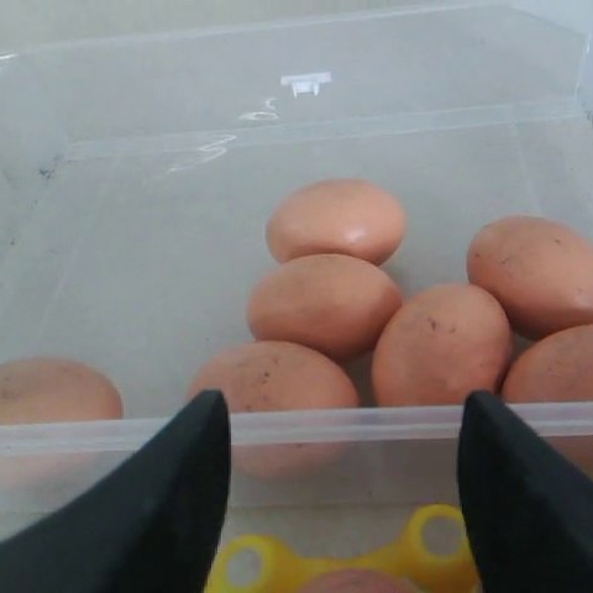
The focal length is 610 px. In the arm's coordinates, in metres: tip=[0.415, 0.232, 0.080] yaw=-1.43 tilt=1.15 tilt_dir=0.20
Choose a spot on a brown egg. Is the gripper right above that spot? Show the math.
Brown egg: pixel (551, 281)
Spot straight below the gripper: (380, 588)
Error right in the picture ≈ 0.064 m
Error up in the picture ≈ 0.079 m
Picture right, in the arm's axes = (cos(yaw), sin(yaw)) = (cos(-1.43), sin(-1.43)) = (0.140, -0.990)
Picture up, in the arm's axes = (-sin(yaw), cos(yaw)) = (0.990, 0.140)
Move = error right × picture right + error up × picture up = 0.064 × (0.140, -0.990) + 0.079 × (0.990, 0.140) = (0.087, -0.052) m
Goal = tip + move = (0.415, 0.232) + (0.087, -0.052) = (0.502, 0.180) m
Length of the move = √(0.087² + (-0.052)²) = 0.101 m
Lined up (within 0.02 m)? 0.101 ≥ 0.02, so no
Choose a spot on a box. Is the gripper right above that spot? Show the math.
Box: pixel (125, 166)
Spot straight below the gripper: (380, 588)
Error right in the picture ≈ -0.140 m
Error up in the picture ≈ 0.236 m
Picture right, in the arm's axes = (cos(yaw), sin(yaw)) = (cos(-1.43), sin(-1.43)) = (0.140, -0.990)
Picture up, in the arm's axes = (-sin(yaw), cos(yaw)) = (0.990, 0.140)
Move = error right × picture right + error up × picture up = -0.140 × (0.140, -0.990) + 0.236 × (0.990, 0.140) = (0.214, 0.172) m
Goal = tip + move = (0.415, 0.232) + (0.214, 0.172) = (0.629, 0.404) m
Length of the move = √(0.214² + 0.172²) = 0.275 m
Lined up (within 0.02 m)? 0.275 ≥ 0.02, so no
